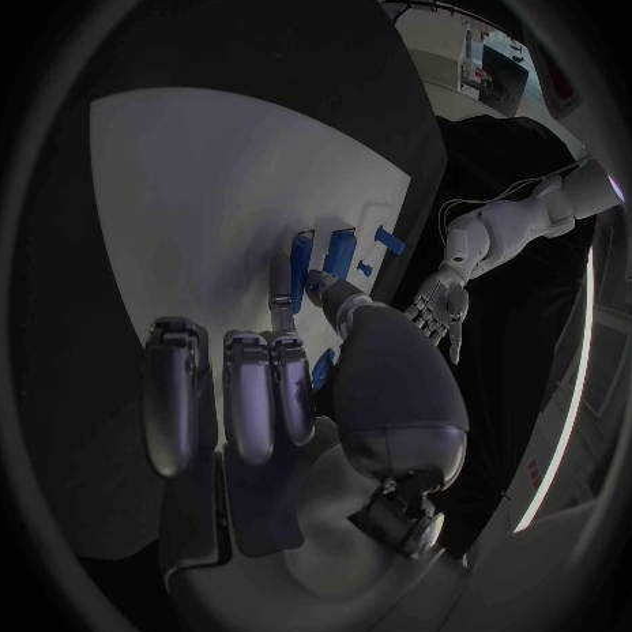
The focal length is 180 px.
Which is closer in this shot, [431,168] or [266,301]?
[266,301]

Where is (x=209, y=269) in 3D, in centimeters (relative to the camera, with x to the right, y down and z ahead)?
(-6.9, -2.4, 10.5)

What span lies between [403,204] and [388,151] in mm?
157

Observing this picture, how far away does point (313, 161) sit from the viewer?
0.408 feet

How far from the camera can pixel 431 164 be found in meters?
0.353

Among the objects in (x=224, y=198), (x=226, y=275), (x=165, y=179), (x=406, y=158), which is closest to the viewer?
(x=165, y=179)

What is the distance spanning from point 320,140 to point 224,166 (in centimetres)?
8.0

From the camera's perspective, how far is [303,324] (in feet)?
0.764

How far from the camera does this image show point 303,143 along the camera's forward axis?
11.0 cm

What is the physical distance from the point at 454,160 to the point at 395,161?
3.797ft

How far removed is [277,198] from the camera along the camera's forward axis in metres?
0.119

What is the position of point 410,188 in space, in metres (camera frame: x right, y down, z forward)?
(0.196, -0.210, 0.314)

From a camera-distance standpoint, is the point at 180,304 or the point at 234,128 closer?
the point at 234,128

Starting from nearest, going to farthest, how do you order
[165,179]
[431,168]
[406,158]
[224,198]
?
[165,179]
[224,198]
[406,158]
[431,168]

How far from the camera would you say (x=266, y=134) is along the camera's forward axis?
0.290 feet

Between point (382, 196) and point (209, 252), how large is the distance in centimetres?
23.5

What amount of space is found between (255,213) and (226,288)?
0.047 meters

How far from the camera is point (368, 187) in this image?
19.6cm

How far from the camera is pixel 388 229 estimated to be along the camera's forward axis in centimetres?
31.0

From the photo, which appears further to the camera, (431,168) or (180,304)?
(431,168)

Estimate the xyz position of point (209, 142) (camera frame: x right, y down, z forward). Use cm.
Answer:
(-5.5, -7.2, 6.8)

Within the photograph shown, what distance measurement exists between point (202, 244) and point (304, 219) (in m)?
0.086

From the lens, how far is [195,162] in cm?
6.9
